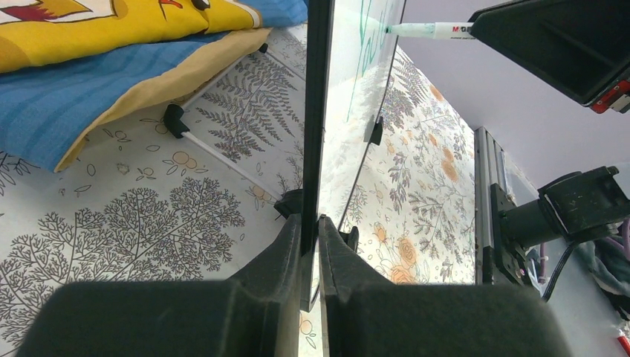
Roughly how far is the point at (112, 166) from the point at (331, 179) in the actual scene in cm? Answer in JSON. Answer: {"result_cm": 13.4}
Roughly how far is the point at (329, 147) from the point at (36, 121) in the actual scene in cm? Answer in JSON. Answer: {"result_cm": 13.5}
Roughly how far is the point at (50, 134) from the point at (478, 149) in the actual scene in cm? Answer in JSON. Answer: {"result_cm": 69.3}
Please tell me the depth of the point at (478, 149) as seen from the camera. Report lengths in cm. Answer in JSON. Answer: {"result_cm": 66.1}
Is the gap between the camera and the point at (331, 179) smaller than 30 cm? Answer in JSON. Answer: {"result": true}
How much distance separates the camera from the point at (112, 166) in cm? Answer in JSON. Answer: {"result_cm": 18.7}
How far from the camera would you say the point at (39, 143) is in cm? Answer in JSON. Answer: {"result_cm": 14.4}
